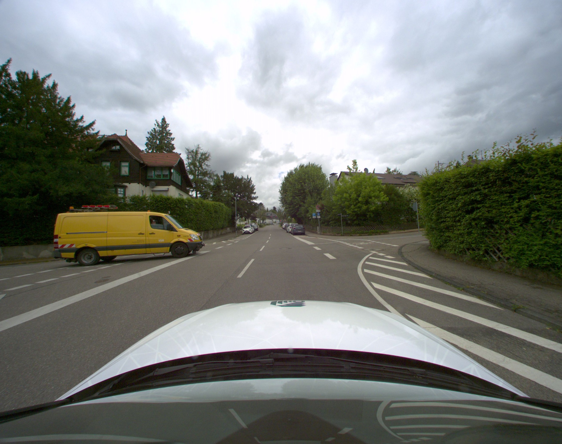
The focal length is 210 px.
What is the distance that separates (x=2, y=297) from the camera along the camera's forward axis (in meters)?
5.04

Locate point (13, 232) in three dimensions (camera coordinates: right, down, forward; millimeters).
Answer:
(-19467, 809, 15105)

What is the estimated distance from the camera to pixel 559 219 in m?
4.21

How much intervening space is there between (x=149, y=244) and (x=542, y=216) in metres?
13.1

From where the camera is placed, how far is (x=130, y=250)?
9653mm

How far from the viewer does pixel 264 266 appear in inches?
288

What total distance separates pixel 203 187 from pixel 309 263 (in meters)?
44.0

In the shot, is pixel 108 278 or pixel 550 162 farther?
pixel 108 278

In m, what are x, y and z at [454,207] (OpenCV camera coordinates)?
(5.27, -0.40, 6.53)

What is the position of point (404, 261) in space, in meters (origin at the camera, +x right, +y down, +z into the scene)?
(4.26, 1.44, 7.49)

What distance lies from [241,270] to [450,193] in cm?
721

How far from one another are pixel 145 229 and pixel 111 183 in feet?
37.9

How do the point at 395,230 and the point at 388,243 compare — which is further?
the point at 395,230

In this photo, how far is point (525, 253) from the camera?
4.74 m

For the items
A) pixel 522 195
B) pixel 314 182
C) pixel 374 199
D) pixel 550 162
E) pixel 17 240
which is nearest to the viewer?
pixel 550 162

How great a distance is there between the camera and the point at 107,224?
9488mm

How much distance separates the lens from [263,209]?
7131 centimetres

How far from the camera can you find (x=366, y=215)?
2737cm

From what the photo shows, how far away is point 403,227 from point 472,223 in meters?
19.7

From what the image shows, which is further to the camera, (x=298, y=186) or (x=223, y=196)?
(x=298, y=186)

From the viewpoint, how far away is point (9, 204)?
12737mm

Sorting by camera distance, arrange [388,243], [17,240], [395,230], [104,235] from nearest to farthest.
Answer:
[104,235] → [388,243] → [17,240] → [395,230]

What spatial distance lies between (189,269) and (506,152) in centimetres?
930
